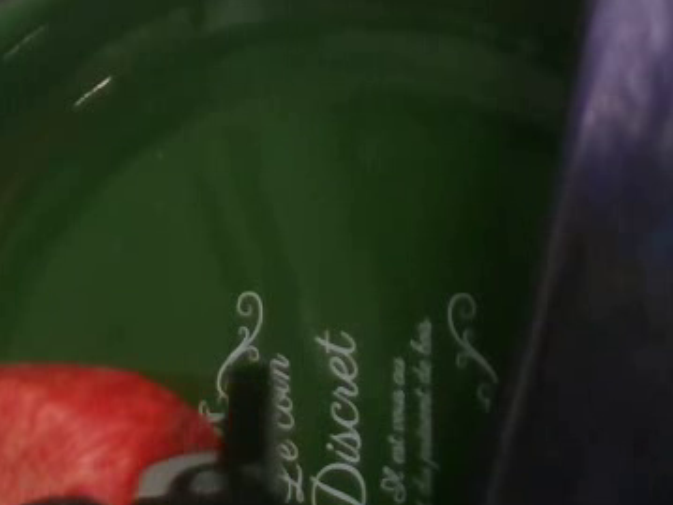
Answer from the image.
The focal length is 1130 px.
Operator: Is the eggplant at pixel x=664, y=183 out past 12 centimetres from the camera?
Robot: yes
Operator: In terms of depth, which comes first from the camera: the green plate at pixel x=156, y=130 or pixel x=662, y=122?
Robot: pixel x=662, y=122
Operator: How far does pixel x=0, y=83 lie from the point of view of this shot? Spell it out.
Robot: twenty-two centimetres
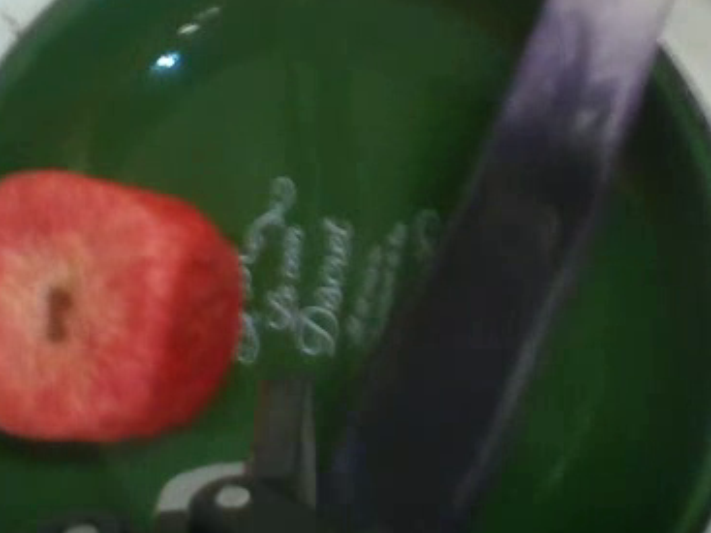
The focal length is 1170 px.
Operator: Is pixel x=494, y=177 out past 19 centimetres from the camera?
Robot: yes
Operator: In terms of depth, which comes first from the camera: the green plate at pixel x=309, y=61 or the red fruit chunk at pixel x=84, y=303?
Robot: the red fruit chunk
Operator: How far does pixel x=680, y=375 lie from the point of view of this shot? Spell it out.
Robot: thirty centimetres
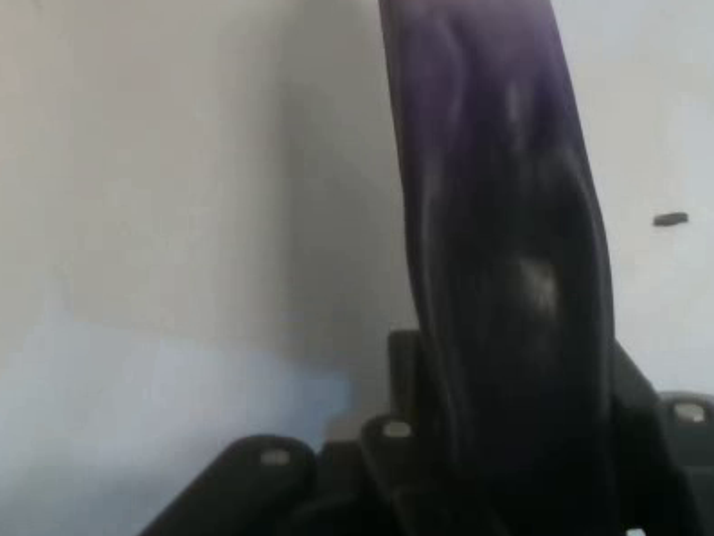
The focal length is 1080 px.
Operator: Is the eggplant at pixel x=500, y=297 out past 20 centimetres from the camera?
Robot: no
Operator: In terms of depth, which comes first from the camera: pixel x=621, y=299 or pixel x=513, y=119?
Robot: pixel x=513, y=119
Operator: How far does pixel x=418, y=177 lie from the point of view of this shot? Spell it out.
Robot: fifteen centimetres
